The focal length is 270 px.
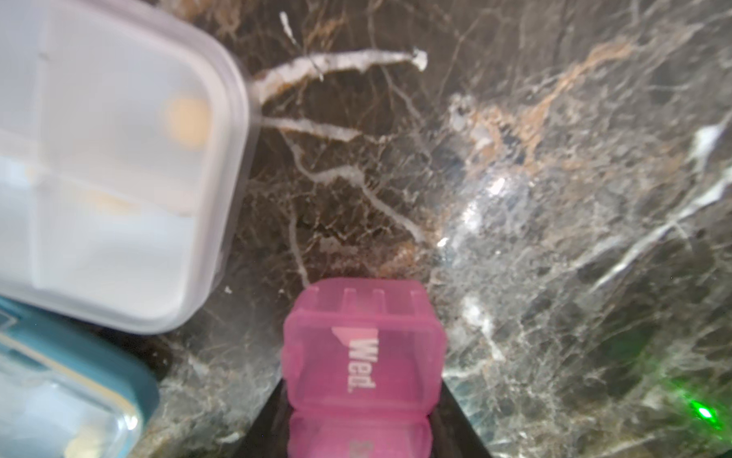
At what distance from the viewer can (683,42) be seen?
70mm

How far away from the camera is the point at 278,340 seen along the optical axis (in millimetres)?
94

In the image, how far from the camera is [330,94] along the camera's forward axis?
7.2 cm

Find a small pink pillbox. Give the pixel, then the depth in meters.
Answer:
(363, 344), 0.068 meters

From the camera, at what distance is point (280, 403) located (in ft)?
0.244

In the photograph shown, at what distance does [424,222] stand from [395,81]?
0.038m

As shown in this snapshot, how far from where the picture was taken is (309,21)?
0.218 ft

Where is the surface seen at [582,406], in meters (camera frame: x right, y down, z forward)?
(0.082, 0.063, 0.106)

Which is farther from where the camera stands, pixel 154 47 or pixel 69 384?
pixel 69 384

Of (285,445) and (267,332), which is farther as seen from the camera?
(267,332)

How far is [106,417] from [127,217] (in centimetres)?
5.8

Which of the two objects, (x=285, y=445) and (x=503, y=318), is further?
(x=503, y=318)

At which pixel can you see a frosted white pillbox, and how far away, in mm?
[98, 151], 56 mm

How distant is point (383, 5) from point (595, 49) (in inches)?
2.18

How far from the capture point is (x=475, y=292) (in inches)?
3.56

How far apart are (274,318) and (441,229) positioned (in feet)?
0.200

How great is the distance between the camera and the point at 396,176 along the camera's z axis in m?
0.079

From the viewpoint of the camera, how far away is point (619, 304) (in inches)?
3.66

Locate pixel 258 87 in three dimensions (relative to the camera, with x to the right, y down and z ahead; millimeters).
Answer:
(-28, -34, 70)
